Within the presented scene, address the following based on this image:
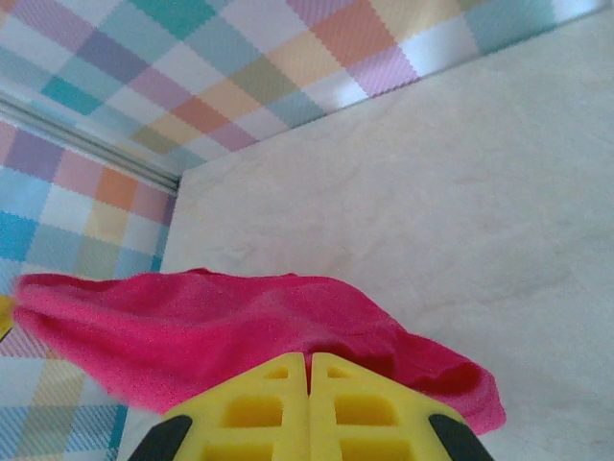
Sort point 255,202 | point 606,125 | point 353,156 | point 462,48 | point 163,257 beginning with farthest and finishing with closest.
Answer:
point 163,257
point 255,202
point 353,156
point 462,48
point 606,125

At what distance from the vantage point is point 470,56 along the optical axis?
521mm

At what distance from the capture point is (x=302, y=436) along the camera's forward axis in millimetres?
58

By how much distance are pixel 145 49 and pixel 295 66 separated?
0.24m

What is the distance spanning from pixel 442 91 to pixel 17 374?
893 mm

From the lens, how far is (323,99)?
643mm

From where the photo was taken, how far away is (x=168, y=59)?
0.59 metres

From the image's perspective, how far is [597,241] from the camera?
1.203ft

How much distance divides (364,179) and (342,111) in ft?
0.49

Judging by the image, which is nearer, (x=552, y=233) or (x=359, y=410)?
(x=359, y=410)

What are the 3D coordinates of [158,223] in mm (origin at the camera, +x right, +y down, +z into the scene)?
(-375, -22, 980)

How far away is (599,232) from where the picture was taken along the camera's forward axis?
368 millimetres

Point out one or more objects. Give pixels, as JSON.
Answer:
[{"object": "t-shirt", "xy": [211, 326]}]

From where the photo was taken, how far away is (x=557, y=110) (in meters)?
0.43

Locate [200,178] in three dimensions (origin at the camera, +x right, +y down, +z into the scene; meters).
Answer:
(-0.241, -0.127, 0.895)

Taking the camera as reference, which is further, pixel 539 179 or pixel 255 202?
pixel 255 202

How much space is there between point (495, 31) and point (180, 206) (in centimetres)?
72.5

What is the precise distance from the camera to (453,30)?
486 millimetres
